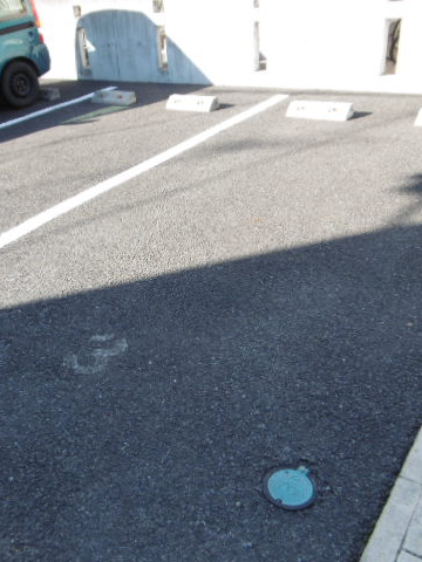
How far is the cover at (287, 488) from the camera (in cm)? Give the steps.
Edges: (264, 488), (316, 488)
Actual span ≈ 15.4 cm
Apparent span = 316 − 264 = 52 px
Focal length ≈ 520 px
Distance from the camera = focal length × actual span / apparent span = 520 × 15.4 / 52 = 154.0 cm
